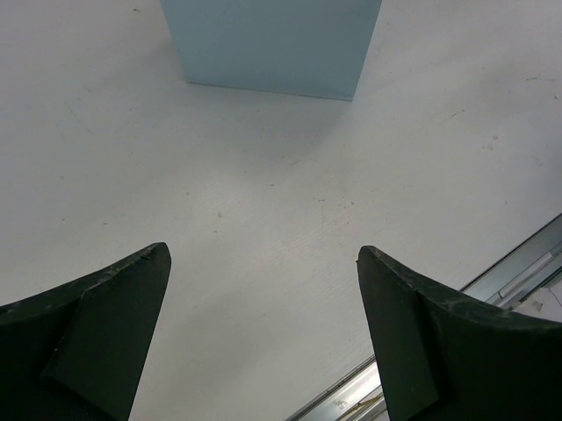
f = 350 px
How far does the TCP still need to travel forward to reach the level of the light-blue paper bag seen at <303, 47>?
Around 27.2 centimetres
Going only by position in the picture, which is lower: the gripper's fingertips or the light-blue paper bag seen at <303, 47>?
The gripper's fingertips
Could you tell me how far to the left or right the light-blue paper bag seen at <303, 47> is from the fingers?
3.3 centimetres to the right
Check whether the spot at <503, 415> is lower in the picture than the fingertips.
Yes
